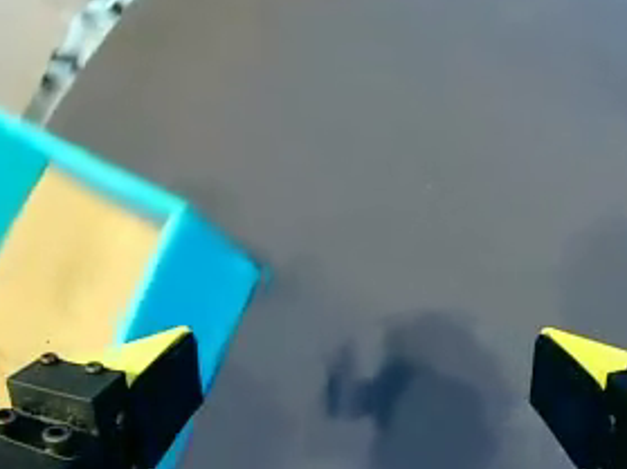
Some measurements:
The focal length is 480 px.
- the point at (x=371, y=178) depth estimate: 402 mm
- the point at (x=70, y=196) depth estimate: 447 mm
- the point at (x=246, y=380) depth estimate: 370 mm
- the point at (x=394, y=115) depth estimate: 417 mm
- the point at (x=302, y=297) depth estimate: 382 mm
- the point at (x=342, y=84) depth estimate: 438 mm
